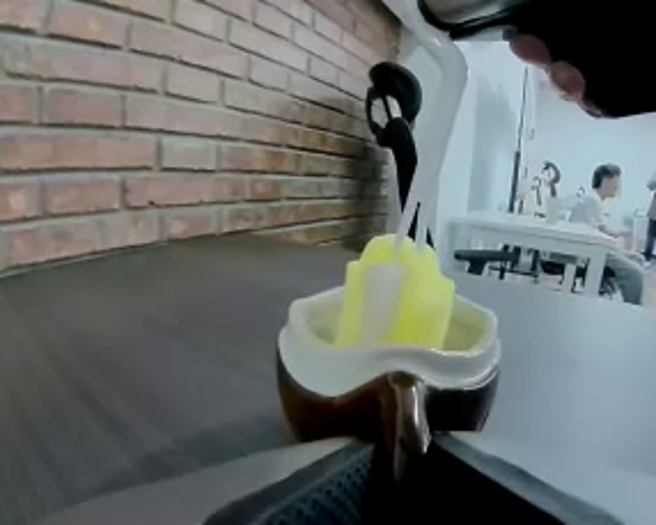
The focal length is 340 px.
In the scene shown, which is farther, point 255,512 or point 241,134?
point 241,134

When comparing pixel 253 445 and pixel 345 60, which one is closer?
pixel 253 445

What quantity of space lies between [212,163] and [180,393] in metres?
0.509

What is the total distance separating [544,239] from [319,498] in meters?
1.221

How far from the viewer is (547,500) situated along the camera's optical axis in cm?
5.7

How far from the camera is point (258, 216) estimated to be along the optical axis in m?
0.737

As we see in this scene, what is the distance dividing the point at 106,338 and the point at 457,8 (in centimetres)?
30.6

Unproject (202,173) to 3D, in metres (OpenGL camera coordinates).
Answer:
(-0.224, 0.157, -0.608)

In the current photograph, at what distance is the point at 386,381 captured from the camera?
10.7 centimetres

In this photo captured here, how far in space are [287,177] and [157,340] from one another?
0.590 meters

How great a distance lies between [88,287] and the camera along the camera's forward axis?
0.360m

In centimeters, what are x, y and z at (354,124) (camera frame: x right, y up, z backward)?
(6.8, 40.2, -97.1)

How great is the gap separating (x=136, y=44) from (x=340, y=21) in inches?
22.54

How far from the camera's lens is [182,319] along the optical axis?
0.297 m

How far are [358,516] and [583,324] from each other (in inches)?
12.49

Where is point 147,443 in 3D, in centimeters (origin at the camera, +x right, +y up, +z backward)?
(-9.1, -8.7, -15.6)

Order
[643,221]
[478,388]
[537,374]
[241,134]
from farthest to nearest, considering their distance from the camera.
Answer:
[643,221] > [241,134] > [537,374] > [478,388]

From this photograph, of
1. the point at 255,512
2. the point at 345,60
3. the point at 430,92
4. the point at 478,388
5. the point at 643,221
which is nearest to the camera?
the point at 255,512

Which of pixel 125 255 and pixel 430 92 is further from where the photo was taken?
pixel 430 92

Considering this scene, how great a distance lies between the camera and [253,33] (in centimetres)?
62.1

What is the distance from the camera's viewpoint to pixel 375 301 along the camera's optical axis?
0.127 meters

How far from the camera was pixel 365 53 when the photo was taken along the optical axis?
3.093 ft

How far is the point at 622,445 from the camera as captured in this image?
0.427 feet
